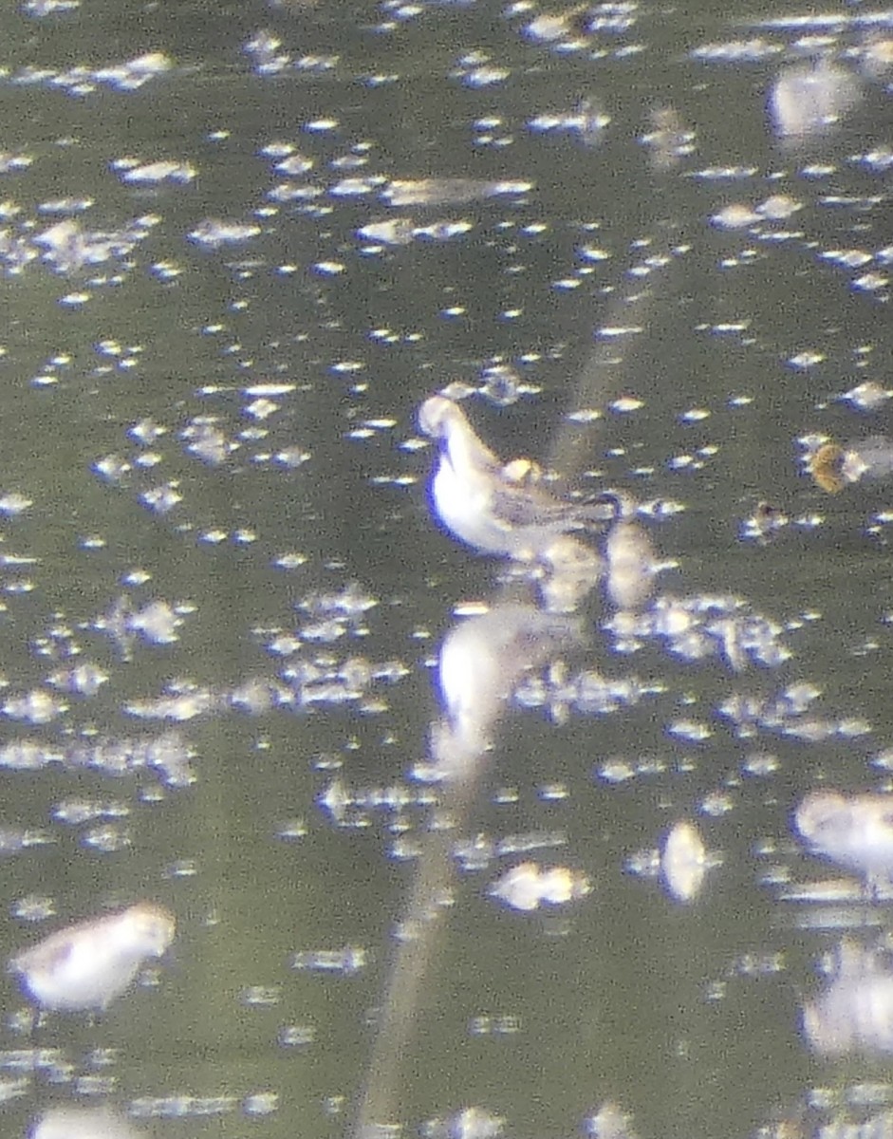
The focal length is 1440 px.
I'm wondering whether the blurry white bird at (495,494) is less wide than 0.04 m.

no

